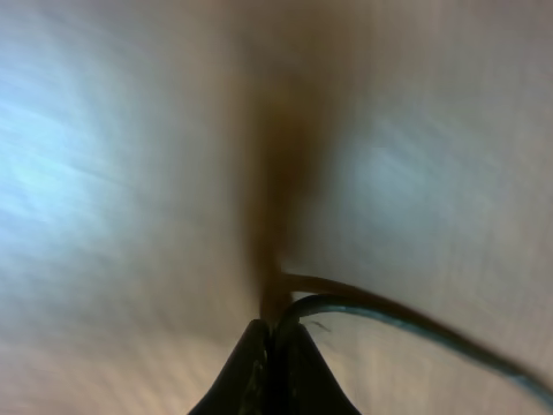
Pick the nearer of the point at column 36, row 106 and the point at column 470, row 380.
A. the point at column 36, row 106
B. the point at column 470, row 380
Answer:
A
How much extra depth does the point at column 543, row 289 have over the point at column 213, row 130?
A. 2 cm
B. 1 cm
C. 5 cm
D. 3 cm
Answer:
D
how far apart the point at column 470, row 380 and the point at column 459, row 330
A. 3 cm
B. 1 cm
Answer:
A
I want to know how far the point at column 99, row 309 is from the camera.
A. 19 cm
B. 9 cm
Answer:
B
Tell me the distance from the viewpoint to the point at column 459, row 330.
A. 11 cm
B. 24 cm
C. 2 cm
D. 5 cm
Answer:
A
